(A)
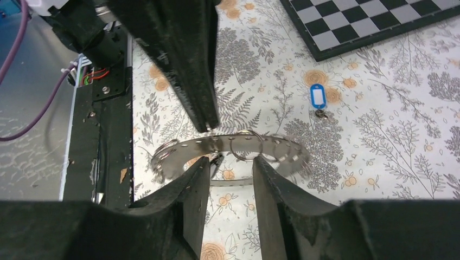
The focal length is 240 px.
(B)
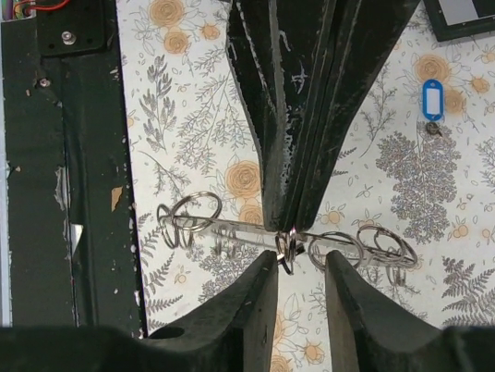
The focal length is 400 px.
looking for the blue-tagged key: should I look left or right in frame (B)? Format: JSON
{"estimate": "right"}
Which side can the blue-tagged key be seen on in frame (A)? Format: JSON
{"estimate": "right"}
